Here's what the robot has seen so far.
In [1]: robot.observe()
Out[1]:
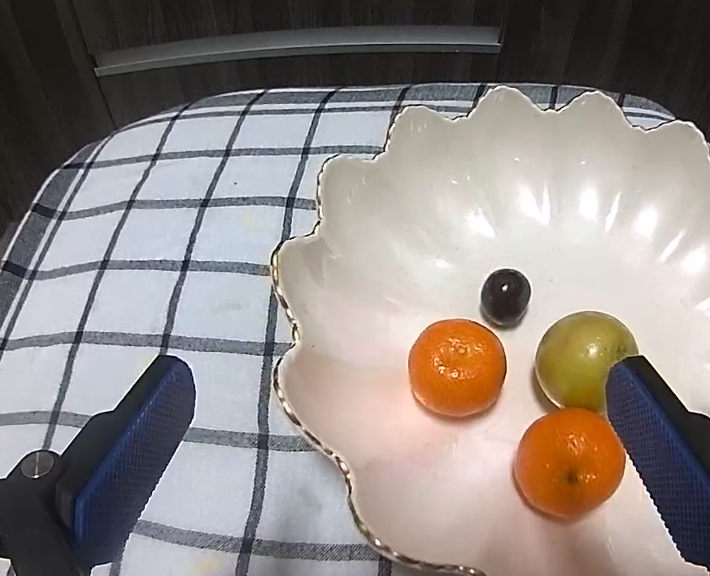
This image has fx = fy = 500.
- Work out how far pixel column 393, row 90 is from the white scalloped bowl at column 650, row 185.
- Taking depth into account, pixel column 393, row 90 and the white scalloped bowl at column 650, row 185 are 8.9 inches apart.
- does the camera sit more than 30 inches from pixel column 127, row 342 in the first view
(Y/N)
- N
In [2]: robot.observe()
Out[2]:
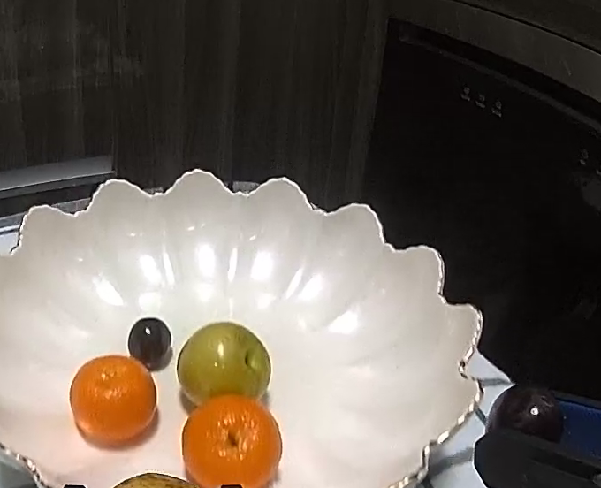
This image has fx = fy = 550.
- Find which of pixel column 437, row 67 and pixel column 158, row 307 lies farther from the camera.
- Of the two, pixel column 437, row 67 and pixel column 158, row 307, the farther is pixel column 437, row 67.
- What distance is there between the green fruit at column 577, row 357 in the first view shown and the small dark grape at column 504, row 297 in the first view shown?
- The small dark grape at column 504, row 297 in the first view shown lies at a distance from the green fruit at column 577, row 357 in the first view shown of about 2.3 inches.
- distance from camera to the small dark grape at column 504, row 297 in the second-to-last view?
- The small dark grape at column 504, row 297 in the second-to-last view appears at a camera distance of 9.5 inches.
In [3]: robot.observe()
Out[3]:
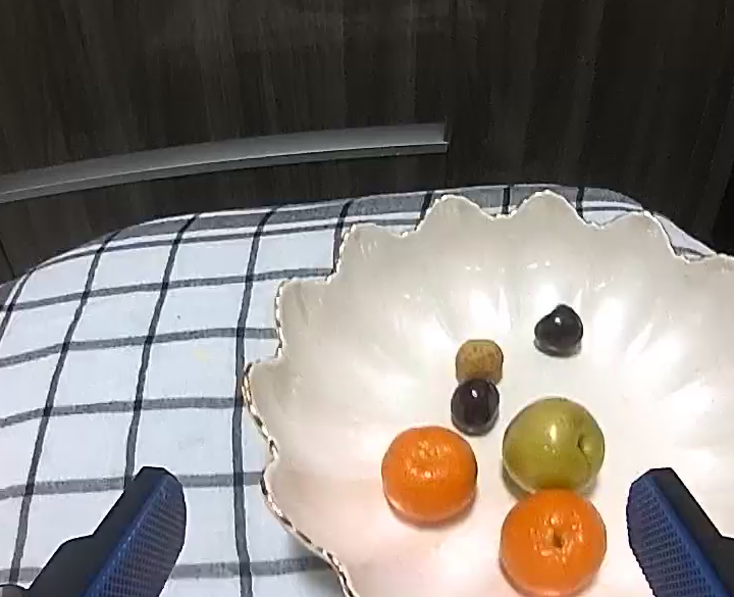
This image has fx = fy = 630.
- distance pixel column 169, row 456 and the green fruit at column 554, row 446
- The vector from pixel column 169, row 456 to the green fruit at column 554, row 446 has a length of 7.8 inches.
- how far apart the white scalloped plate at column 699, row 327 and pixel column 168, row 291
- Straight-line distance, the white scalloped plate at column 699, row 327 to pixel column 168, row 291: 13.6 inches.
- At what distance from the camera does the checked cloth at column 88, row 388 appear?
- Measured from the camera, the checked cloth at column 88, row 388 is 13.9 inches away.
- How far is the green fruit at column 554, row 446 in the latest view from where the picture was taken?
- Judging by eye, the green fruit at column 554, row 446 in the latest view is 10.3 inches from the camera.
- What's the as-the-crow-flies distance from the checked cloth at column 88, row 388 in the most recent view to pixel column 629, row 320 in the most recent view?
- The distance separating the checked cloth at column 88, row 388 in the most recent view and pixel column 629, row 320 in the most recent view is roughly 13.1 inches.
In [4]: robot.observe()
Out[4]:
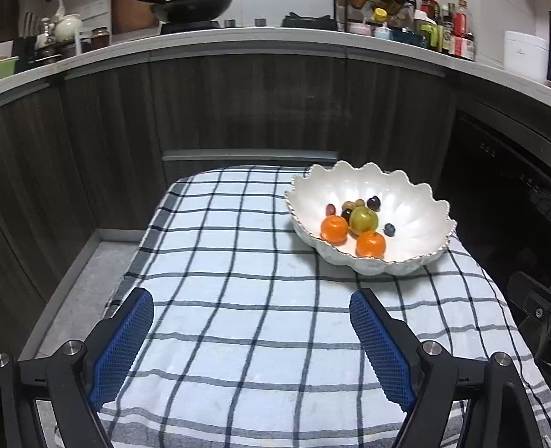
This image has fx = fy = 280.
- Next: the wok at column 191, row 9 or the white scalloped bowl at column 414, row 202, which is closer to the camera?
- In the comparison between the wok at column 191, row 9 and the white scalloped bowl at column 414, row 202, the closer to the camera is the white scalloped bowl.
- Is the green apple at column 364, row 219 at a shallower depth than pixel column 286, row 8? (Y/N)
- Y
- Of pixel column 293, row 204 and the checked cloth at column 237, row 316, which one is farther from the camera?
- Seen from the camera, of the checked cloth at column 237, row 316 and pixel column 293, row 204 the further one is pixel column 293, row 204.
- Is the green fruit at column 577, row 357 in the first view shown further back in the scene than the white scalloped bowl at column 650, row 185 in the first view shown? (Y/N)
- N
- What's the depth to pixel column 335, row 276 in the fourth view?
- Seen from the camera, pixel column 335, row 276 in the fourth view lies at a depth of 15.2 inches.
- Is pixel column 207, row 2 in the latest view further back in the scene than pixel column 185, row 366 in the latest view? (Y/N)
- Y
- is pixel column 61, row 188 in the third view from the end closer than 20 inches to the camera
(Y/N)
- N
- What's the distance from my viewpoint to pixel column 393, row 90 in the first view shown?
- Pixel column 393, row 90 in the first view shown lies at roughly 15.6 inches from the camera.
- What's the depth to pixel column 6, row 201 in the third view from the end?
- Looking through the camera, pixel column 6, row 201 in the third view from the end is about 25.4 inches away.
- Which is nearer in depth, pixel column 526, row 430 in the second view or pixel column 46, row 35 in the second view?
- Of pixel column 526, row 430 in the second view and pixel column 46, row 35 in the second view, the lower depth value goes to pixel column 526, row 430 in the second view.
